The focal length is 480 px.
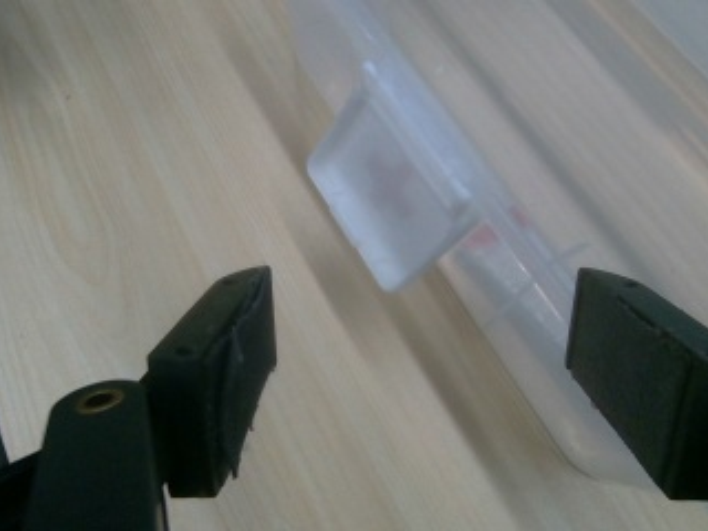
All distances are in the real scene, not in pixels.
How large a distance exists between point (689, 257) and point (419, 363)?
15.4 cm

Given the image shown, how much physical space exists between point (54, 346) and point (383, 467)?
16.6 cm

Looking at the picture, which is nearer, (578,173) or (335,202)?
(335,202)

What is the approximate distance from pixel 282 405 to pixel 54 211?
0.523ft

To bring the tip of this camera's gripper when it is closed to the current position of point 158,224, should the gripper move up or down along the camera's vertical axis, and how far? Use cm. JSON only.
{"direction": "up", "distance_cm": 2.8}

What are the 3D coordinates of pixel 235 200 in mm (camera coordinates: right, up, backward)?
(-62, 35, -259)

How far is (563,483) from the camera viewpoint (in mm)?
209

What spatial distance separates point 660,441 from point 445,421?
0.504 ft

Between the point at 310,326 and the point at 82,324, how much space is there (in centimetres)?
11.0

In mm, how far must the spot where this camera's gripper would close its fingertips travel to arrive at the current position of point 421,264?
65

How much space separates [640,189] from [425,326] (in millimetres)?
143

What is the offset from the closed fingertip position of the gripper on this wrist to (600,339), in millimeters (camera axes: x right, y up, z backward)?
(32, -8, 24)

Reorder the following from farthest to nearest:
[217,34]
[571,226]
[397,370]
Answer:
[217,34], [571,226], [397,370]

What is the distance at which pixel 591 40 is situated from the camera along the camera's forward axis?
0.947 ft

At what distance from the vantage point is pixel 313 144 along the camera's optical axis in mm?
269

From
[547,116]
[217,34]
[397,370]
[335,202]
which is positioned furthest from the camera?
[217,34]

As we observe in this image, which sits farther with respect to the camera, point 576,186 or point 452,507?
point 576,186

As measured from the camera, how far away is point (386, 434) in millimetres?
218

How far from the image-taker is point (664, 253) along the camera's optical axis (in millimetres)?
243

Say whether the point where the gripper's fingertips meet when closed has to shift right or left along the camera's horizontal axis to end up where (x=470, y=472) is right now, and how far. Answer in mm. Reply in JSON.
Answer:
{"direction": "right", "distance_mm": 38}

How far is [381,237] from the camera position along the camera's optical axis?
18.9 centimetres

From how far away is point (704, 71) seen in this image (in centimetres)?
27.9

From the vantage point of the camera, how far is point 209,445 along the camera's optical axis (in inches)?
2.77

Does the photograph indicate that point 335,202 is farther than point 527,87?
No

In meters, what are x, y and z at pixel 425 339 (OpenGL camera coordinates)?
(0.035, -0.036, -0.231)

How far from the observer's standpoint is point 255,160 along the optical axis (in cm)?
26.7

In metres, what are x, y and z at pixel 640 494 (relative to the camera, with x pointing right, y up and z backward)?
(0.128, -0.102, -0.206)
